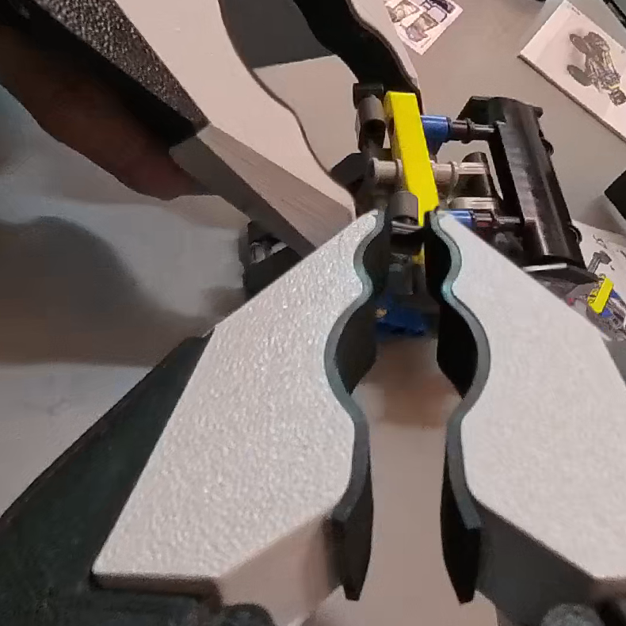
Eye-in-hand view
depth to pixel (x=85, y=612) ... 6.6 cm
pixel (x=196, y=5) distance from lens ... 13.3 cm
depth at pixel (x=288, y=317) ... 10.0 cm
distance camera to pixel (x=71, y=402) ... 16.6 cm
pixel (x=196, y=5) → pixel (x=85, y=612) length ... 11.4 cm
